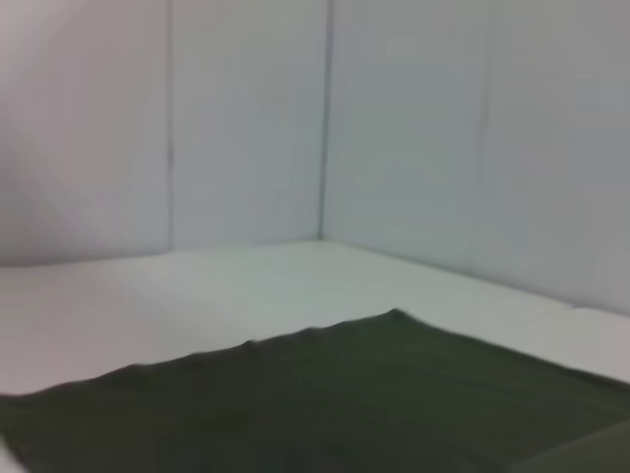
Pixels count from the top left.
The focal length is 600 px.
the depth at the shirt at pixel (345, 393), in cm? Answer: Maybe 54.5 centimeters.
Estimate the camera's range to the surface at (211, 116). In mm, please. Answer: It's 1076 millimeters away.
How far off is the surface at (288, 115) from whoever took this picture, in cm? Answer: Estimated at 119.4 centimeters.
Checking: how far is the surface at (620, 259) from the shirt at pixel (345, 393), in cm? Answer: Best guess: 55.5 centimeters.
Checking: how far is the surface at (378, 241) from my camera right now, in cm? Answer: The camera is 122.1 centimeters from the surface at (378, 241).
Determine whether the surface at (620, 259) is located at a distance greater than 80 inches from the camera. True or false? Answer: false
